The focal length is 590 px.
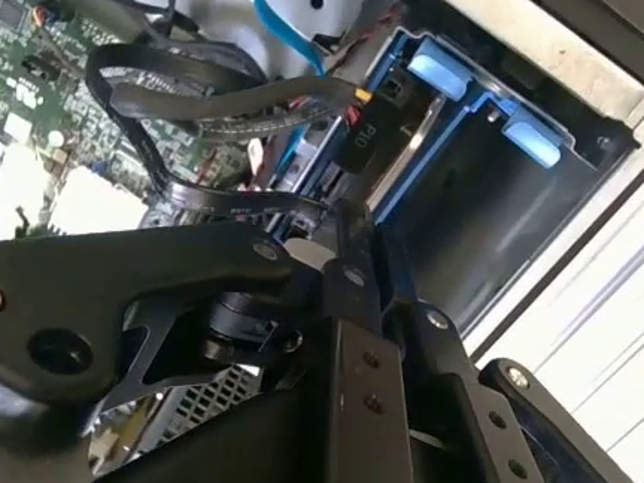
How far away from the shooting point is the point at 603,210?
0.509 feet

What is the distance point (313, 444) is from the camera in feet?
0.250

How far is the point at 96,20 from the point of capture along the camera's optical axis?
304mm

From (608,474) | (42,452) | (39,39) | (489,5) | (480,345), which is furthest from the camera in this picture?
(39,39)

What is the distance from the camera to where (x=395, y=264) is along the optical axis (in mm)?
136

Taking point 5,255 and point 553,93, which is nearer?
point 5,255

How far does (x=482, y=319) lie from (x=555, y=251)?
0.097 ft

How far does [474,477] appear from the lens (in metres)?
0.080

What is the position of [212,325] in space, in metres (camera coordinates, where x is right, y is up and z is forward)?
(-0.020, -0.015, 0.107)

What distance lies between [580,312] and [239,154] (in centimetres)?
22.2

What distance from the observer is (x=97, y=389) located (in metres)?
0.070

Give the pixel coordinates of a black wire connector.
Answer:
(364, 134)

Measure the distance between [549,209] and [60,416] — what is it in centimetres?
15.2

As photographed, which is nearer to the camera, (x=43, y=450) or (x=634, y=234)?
(x=43, y=450)

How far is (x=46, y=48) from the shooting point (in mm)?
308

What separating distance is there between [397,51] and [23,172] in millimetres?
257

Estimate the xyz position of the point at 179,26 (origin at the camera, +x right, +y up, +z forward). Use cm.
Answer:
(-6.9, 10.5, 29.4)

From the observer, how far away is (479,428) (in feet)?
0.286
